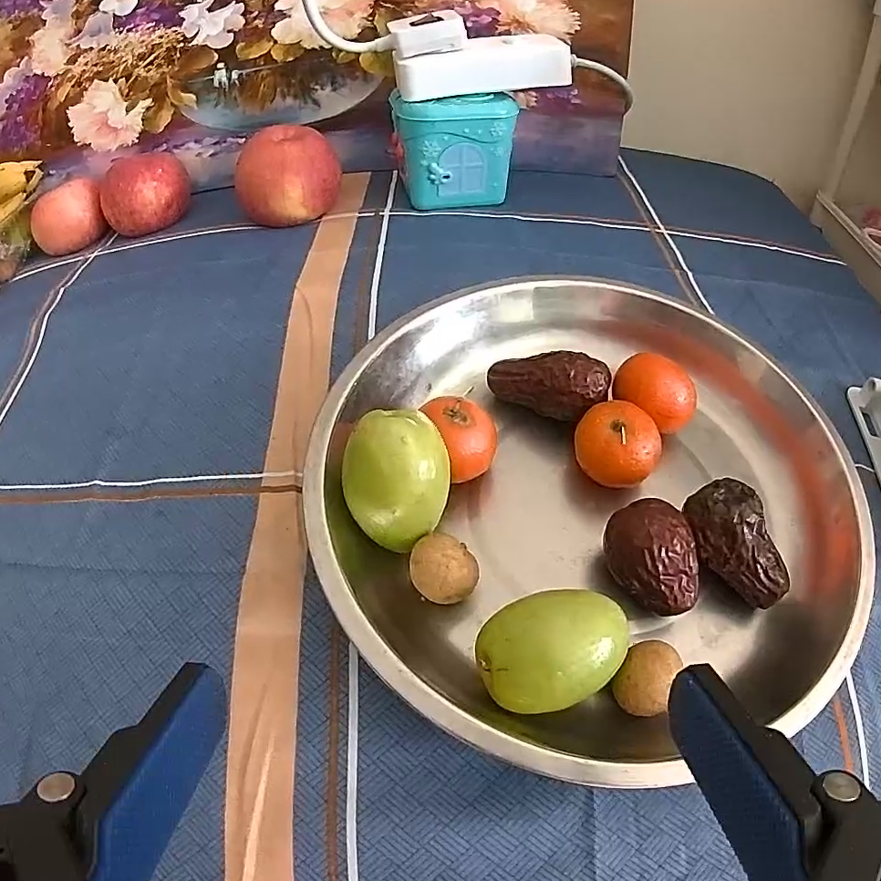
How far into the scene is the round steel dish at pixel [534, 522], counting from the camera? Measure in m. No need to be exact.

0.22 meters

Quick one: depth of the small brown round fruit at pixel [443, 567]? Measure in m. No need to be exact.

0.19 meters

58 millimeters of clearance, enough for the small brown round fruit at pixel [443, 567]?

yes

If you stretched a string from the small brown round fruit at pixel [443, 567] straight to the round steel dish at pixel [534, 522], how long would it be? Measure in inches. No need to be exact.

2 inches

